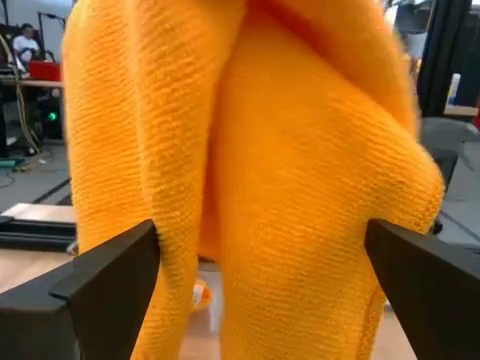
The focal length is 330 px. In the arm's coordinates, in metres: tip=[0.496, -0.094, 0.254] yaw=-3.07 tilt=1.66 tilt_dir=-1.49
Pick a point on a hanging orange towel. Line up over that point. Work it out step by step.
Hanging orange towel: at (252, 150)
Going straight down, the gripper lands at: (264, 239)
Error right in the picture: about -0.007 m
Error up in the picture: about 0.006 m
Picture right, in the arm's axes = (cos(yaw), sin(yaw)) = (cos(-3.07), sin(-3.07)) = (-0.997, -0.072)
Picture up, in the arm's axes = (-sin(yaw), cos(yaw)) = (0.072, -0.997)
Move = error right * picture right + error up * picture up = -0.007 * (-0.997, -0.072) + 0.006 * (0.072, -0.997) = (0.007, -0.005) m
New position = tip + move = (0.496, -0.094) + (0.007, -0.005) = (0.503, -0.099) m
Length of the move = sqrt(0.007^2 + (-0.005)^2) = 0.009 m
Lined up before the move (within 0.02 m)? 0.009 < 0.02, so yes
